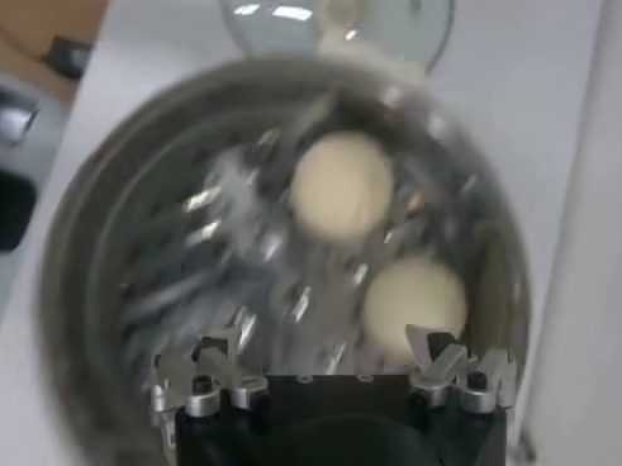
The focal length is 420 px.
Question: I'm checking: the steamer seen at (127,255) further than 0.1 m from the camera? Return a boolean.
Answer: true

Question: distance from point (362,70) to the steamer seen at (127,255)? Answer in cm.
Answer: 20.5 cm

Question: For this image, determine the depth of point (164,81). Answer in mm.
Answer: 464 mm

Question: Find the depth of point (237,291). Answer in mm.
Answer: 306 mm

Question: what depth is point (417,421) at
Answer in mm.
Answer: 142 mm

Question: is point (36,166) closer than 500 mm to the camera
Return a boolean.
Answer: false

